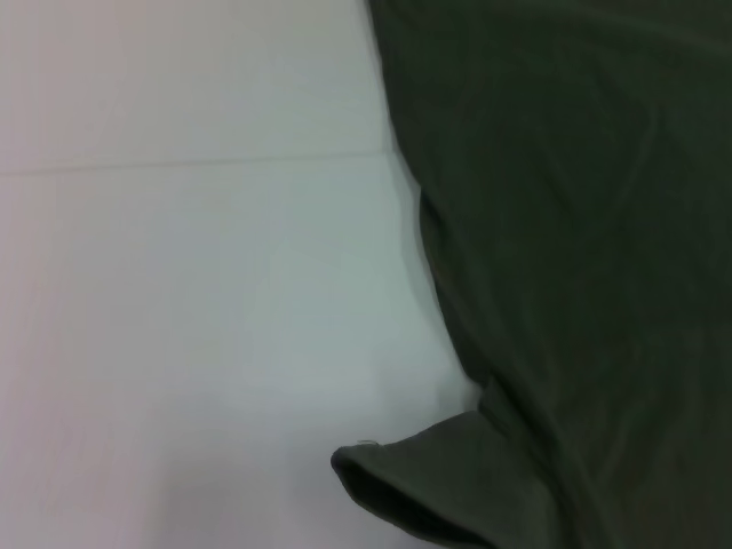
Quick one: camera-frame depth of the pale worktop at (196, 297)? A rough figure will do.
I'd say 13 inches.
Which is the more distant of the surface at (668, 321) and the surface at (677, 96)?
The more distant is the surface at (677, 96).
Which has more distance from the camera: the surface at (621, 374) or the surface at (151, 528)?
Looks like the surface at (621, 374).
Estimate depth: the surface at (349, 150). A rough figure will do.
Roughly 15 inches from the viewpoint.
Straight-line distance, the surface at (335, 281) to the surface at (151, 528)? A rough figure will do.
5 inches or so.
